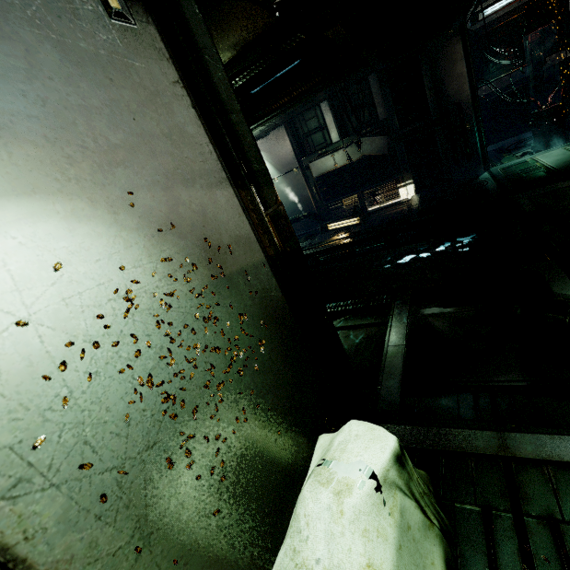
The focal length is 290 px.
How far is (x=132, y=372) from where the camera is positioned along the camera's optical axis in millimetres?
1047

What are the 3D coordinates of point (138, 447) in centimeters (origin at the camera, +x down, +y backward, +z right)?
(56, -102, -51)

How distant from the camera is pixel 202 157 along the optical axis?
1571mm

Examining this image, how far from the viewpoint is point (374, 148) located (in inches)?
431

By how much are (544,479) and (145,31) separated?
10.5ft

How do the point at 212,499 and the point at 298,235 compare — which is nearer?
the point at 212,499

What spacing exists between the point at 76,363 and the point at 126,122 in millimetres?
967

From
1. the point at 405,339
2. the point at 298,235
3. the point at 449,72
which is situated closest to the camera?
the point at 405,339

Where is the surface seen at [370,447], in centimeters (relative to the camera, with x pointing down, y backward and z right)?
(68, -124, 36)

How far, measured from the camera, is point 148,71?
4.50ft

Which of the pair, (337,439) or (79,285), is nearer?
(79,285)

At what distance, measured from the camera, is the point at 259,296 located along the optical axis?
1.77 meters

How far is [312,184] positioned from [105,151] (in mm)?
12132

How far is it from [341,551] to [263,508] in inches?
22.7

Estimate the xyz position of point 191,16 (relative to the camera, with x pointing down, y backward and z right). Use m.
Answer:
(-1.56, -1.72, -0.54)

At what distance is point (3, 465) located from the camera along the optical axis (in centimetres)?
73

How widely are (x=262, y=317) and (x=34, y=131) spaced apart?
4.13ft

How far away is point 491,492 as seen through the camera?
1.77 metres

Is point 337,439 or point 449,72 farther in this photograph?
point 449,72

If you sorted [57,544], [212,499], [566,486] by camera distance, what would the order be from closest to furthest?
1. [57,544]
2. [212,499]
3. [566,486]

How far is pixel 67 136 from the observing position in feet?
3.33

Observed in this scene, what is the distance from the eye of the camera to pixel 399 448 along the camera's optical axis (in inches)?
48.8

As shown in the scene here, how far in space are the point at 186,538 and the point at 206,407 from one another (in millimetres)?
457
